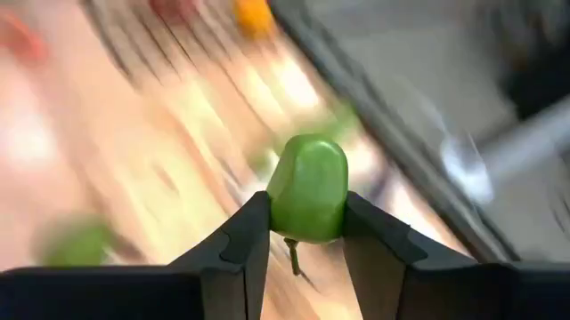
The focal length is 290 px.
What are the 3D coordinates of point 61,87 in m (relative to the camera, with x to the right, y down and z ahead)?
(-0.260, -0.084, 0.334)

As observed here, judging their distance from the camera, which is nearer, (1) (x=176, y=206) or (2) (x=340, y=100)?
(1) (x=176, y=206)

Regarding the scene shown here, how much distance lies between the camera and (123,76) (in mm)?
365

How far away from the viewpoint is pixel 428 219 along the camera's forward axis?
0.381 metres

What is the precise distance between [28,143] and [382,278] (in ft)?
1.197

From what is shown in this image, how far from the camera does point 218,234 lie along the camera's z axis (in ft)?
0.235

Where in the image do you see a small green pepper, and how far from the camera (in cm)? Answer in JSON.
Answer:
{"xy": [307, 188], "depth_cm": 9.2}

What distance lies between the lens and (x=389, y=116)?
0.431m

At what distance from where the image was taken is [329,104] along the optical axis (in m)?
0.438

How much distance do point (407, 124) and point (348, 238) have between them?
38.1 cm

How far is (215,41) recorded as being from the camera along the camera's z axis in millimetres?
441

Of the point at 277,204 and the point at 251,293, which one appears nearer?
the point at 251,293

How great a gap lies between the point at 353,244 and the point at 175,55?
0.396 meters

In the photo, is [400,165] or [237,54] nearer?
[400,165]

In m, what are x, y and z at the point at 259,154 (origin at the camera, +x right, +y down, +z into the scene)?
(-0.030, -0.006, 0.361)

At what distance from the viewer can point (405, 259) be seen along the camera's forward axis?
0.064 m

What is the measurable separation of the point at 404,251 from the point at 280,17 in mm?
501

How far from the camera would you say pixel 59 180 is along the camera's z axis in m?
0.284
